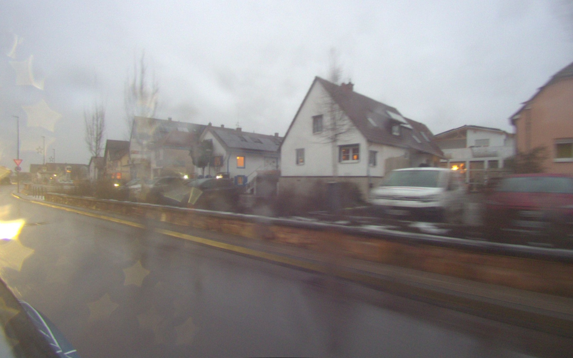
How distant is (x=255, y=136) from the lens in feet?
135

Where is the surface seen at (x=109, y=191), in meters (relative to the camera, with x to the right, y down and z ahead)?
(-8.42, 0.65, 14.54)

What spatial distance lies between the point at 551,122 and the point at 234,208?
57.9 ft

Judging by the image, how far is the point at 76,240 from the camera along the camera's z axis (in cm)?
737

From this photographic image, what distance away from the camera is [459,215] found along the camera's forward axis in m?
4.78

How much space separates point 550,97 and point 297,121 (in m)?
15.9

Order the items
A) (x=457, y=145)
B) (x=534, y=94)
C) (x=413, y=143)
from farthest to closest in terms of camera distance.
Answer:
(x=457, y=145)
(x=413, y=143)
(x=534, y=94)

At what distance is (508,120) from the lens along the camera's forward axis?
56.2ft

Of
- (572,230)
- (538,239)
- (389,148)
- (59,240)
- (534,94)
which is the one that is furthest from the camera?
(389,148)

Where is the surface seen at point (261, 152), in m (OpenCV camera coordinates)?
(-2.54, -3.14, 37.11)

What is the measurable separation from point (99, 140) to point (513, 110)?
2340 centimetres

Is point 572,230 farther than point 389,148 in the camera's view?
No

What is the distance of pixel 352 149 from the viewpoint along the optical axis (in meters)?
21.4

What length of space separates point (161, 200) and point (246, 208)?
14.4 feet

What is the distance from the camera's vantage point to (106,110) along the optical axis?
17.2 meters

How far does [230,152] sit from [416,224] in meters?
30.1

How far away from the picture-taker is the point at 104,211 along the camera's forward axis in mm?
12810

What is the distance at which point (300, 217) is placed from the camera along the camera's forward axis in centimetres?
722

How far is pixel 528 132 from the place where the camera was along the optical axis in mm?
16416

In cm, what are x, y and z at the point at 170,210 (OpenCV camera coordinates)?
(-345, 97, 918)

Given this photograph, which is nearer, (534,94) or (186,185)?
(186,185)

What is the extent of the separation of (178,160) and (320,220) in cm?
4329

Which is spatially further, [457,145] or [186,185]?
[457,145]
